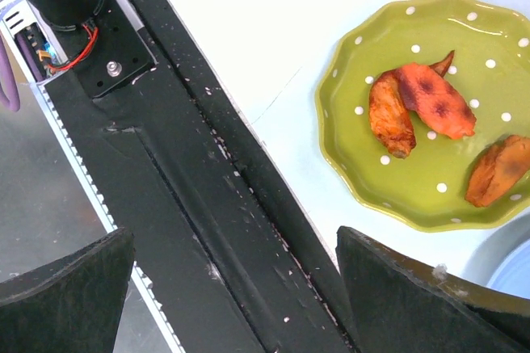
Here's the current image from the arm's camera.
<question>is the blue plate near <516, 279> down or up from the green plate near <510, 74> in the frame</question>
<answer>down</answer>
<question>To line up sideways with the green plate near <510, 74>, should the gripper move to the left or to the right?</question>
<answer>right</answer>
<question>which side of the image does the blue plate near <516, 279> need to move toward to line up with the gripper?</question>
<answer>left</answer>
